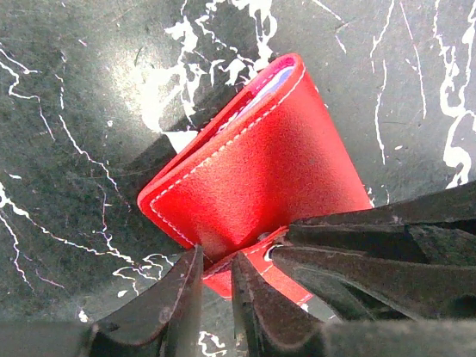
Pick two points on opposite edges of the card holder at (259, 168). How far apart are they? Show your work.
Physical size ≈ 7.4 cm
Edges: (167, 233), (334, 126)
Apparent size = sqrt((334 - 167)^2 + (233 - 126)^2) = 198 px
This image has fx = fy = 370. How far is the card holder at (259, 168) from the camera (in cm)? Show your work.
Distance from the camera = focal length * physical size / apparent size = 370 * 7.4 / 198 = 13.8 cm
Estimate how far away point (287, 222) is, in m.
0.151
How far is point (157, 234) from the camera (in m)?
0.149
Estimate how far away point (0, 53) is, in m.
0.097
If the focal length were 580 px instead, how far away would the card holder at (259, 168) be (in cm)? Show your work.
Distance from the camera = focal length * physical size / apparent size = 580 * 7.4 / 198 = 21.7 cm
